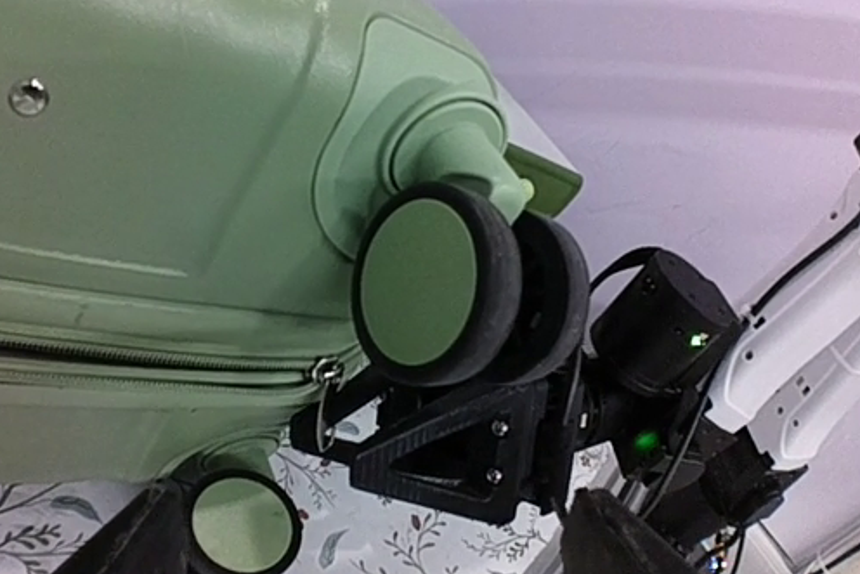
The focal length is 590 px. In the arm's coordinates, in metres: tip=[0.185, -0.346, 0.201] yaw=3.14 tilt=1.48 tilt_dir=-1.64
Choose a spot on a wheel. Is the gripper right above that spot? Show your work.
Wheel: at (439, 266)
Where the gripper would land: below the image
Error right in the image ≈ 0.011 m
Error up in the image ≈ 0.069 m
Image right, in the arm's axes = (cos(yaw), sin(yaw)) = (cos(3.14), sin(3.14)) = (-1.000, 0.002)
Image up, in the arm's axes = (-sin(yaw), cos(yaw)) = (-0.002, -1.000)
Move = error right × image right + error up × image up = 0.011 × (-1.000, 0.002) + 0.069 × (-0.002, -1.000) = (-0.011, -0.069) m
Goal = tip + move = (0.185, -0.346) + (-0.011, -0.069) = (0.174, -0.415) m
Distance to move = √((-0.011)² + (-0.069)²) = 0.070 m
Lined up (within 0.02 m)? 0.070 ≥ 0.02, so no
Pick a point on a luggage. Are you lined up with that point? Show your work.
Luggage: at (134, 94)
Where the gripper would land: below the image
Error right in the image ≈ -0.075 m
Error up in the image ≈ 0.075 m
Image right, in the arm's axes = (cos(yaw), sin(yaw)) = (cos(3.14), sin(3.14)) = (-1.000, 0.002)
Image up, in the arm's axes = (-sin(yaw), cos(yaw)) = (-0.002, -1.000)
Move = error right × image right + error up × image up = -0.075 × (-1.000, 0.002) + 0.075 × (-0.002, -1.000) = (0.075, -0.075) m
Goal = tip + move = (0.185, -0.346) + (0.075, -0.075) = (0.260, -0.421) m
Distance to move = √(0.075² + (-0.075)²) = 0.106 m
Lined up (within 0.02 m)? 0.106 ≥ 0.02, so no
